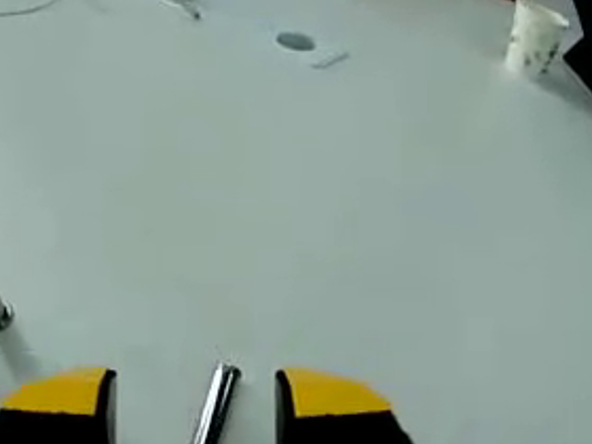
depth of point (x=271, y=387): 7 inches
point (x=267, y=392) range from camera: 7 inches
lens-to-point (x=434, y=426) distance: 7 inches
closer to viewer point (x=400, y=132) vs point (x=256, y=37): Point (x=400, y=132)
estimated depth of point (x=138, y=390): 7 inches
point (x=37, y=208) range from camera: 9 inches
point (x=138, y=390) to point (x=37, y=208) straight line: 5 inches
